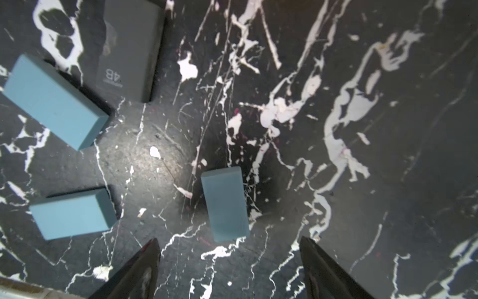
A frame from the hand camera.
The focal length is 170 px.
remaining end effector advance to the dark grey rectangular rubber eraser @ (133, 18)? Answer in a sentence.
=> Projected onto the approach axis, the distance from the fingertips to the dark grey rectangular rubber eraser @ (133, 18) comes to 3.5 cm.
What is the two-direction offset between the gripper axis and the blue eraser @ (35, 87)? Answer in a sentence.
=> The end effector points straight at the blue eraser @ (35, 87) after shifting 10.3 cm left and 7.7 cm up.
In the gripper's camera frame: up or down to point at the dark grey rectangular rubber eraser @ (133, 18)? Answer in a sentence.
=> Seen from the hand camera, aiming at the dark grey rectangular rubber eraser @ (133, 18) calls for a shift up.
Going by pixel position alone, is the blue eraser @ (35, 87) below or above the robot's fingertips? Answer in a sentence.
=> The blue eraser @ (35, 87) appears above the robot's fingertips in the picture.
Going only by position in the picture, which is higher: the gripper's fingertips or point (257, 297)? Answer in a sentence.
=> In the picture, the gripper's fingertips appear higher than point (257, 297).
